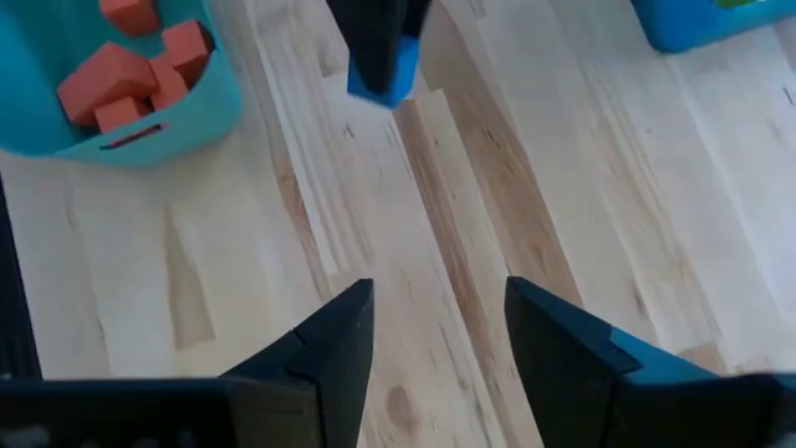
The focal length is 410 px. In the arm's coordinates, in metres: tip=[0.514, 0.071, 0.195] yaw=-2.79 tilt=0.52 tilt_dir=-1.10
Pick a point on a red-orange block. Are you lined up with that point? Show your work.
Red-orange block: at (117, 113)
Where the gripper would land: (437, 291)
Gap right in the picture ≈ -0.235 m
Gap up in the picture ≈ 0.127 m
Picture right, in the arm's axes = (cos(yaw), sin(yaw)) = (cos(-2.79), sin(-2.79)) = (-0.939, -0.344)
Picture up, in the arm's axes = (-sin(yaw), cos(yaw)) = (0.344, -0.939)
Move = gap right × picture right + gap up × picture up = -0.235 × (-0.939, -0.344) + 0.127 × (0.344, -0.939) = (0.264, -0.038) m
New position = tip + move = (0.514, 0.071) + (0.264, -0.038) = (0.778, 0.033) m
Length of the move = √(0.264² + (-0.038)²) = 0.267 m
Lined up (within 0.02 m)? 0.267 ≥ 0.02, so no
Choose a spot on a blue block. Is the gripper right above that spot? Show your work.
Blue block: at (388, 98)
Where the gripper would land: (437, 291)
Gap right in the picture ≈ -0.028 m
Gap up in the picture ≈ 0.107 m
Picture right, in the arm's axes = (cos(yaw), sin(yaw)) = (cos(-2.79), sin(-2.79)) = (-0.939, -0.344)
Picture up, in the arm's axes = (-sin(yaw), cos(yaw)) = (0.344, -0.939)
Move = gap right × picture right + gap up × picture up = -0.028 × (-0.939, -0.344) + 0.107 × (0.344, -0.939) = (0.063, -0.091) m
New position = tip + move = (0.514, 0.071) + (0.063, -0.091) = (0.577, -0.020) m
Length of the move = √(0.063² + (-0.091)²) = 0.111 m
Lined up (within 0.02 m)? 0.111 ≥ 0.02, so no
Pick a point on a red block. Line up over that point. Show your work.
Red block: at (115, 76)
Where the gripper would land: (437, 291)
Gap right in the picture ≈ -0.229 m
Gap up in the picture ≈ 0.149 m
Picture right, in the arm's axes = (cos(yaw), sin(yaw)) = (cos(-2.79), sin(-2.79)) = (-0.939, -0.344)
Picture up, in the arm's axes = (-sin(yaw), cos(yaw)) = (0.344, -0.939)
Move = gap right × picture right + gap up × picture up = -0.229 × (-0.939, -0.344) + 0.149 × (0.344, -0.939) = (0.266, -0.061) m
New position = tip + move = (0.514, 0.071) + (0.266, -0.061) = (0.780, 0.010) m
Length of the move = √(0.266² + (-0.061)²) = 0.273 m
Lined up before the move (within 0.02 m)? 0.273 ≥ 0.02, so no
